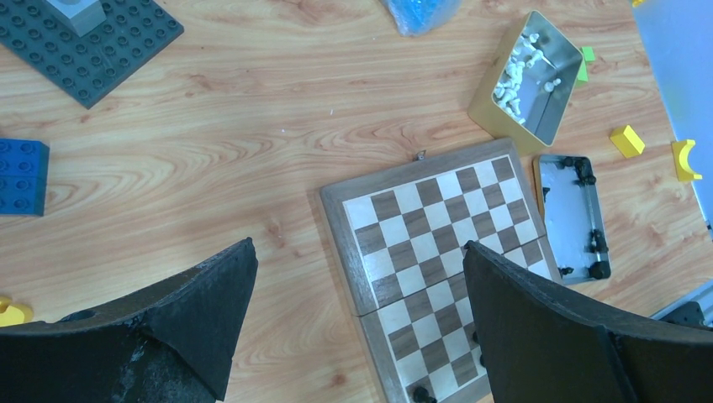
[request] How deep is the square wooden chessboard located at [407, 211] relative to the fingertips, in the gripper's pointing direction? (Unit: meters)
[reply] 0.179
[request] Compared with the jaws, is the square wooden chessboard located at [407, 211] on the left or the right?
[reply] right
